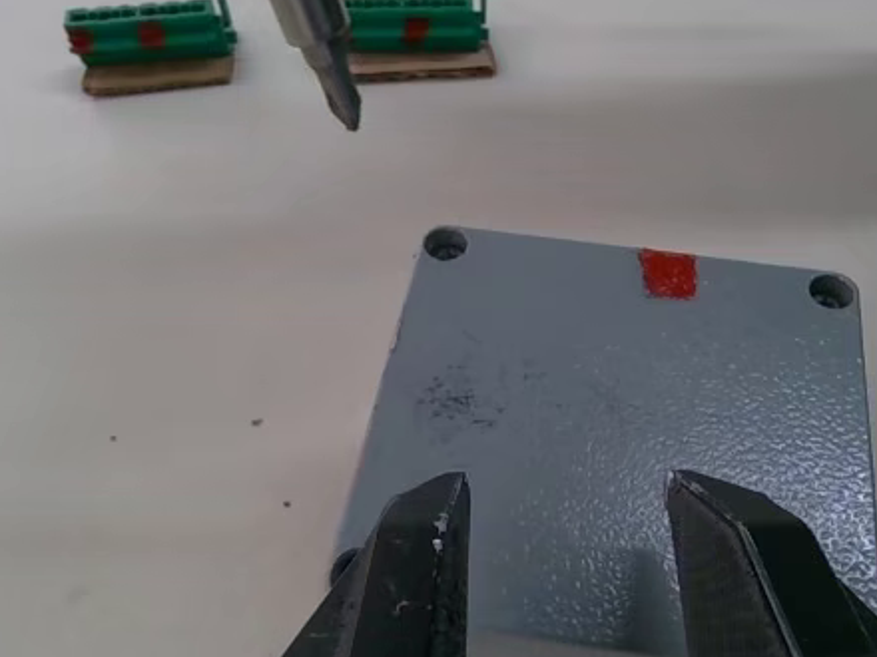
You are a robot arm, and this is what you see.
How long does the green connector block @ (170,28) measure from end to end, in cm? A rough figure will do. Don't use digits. Four centimetres.
